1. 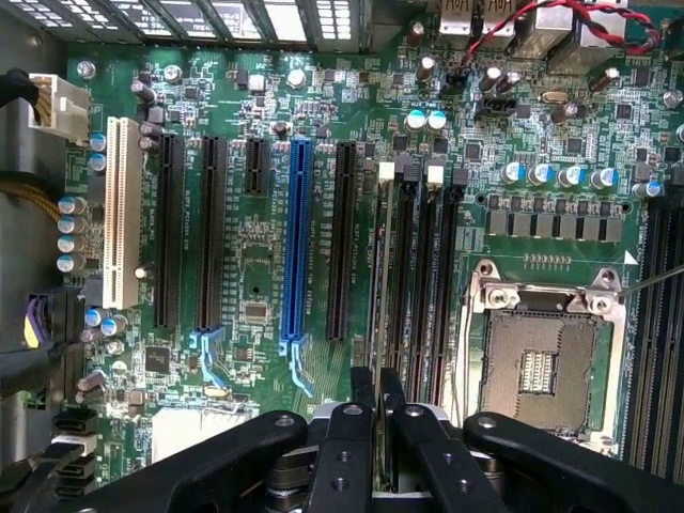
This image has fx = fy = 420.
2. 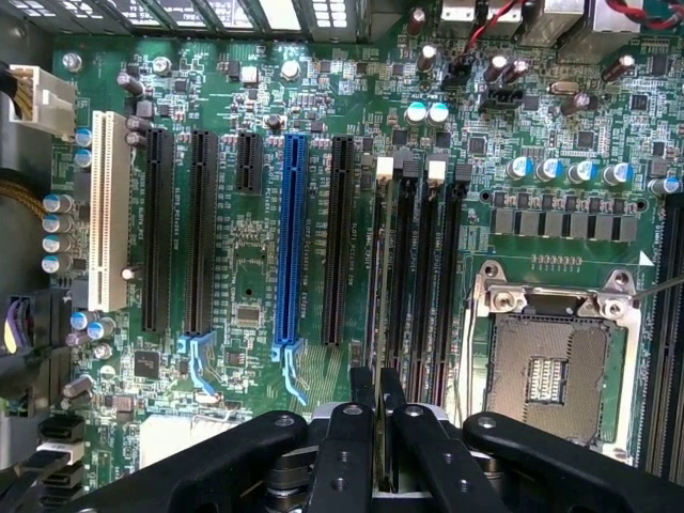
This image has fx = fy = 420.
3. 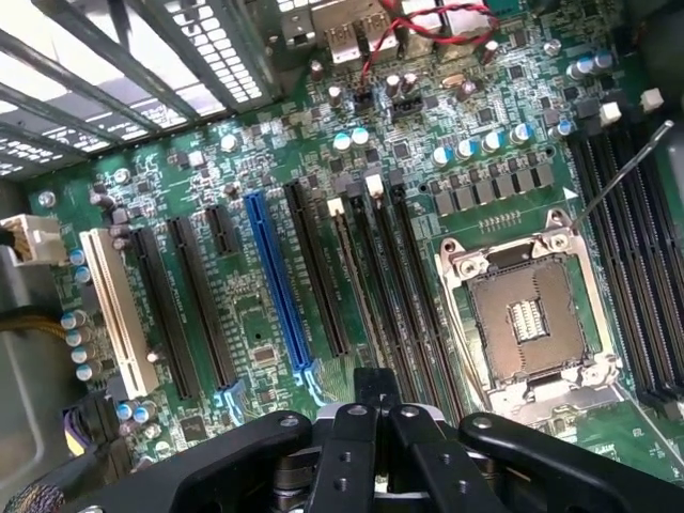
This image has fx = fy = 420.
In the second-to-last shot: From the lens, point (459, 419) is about 188 millimeters away.
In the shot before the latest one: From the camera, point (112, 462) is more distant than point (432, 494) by 126 millimeters.
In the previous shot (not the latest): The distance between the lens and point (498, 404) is 186 millimeters.
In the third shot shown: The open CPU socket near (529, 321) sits 214 millimeters from the camera.
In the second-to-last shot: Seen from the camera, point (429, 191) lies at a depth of 175 millimeters.
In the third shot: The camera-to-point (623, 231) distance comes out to 207 millimeters.
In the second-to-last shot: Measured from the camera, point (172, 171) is 189 millimeters away.
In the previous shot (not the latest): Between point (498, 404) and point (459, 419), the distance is 19 millimeters.
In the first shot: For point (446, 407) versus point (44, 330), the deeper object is point (446, 407).
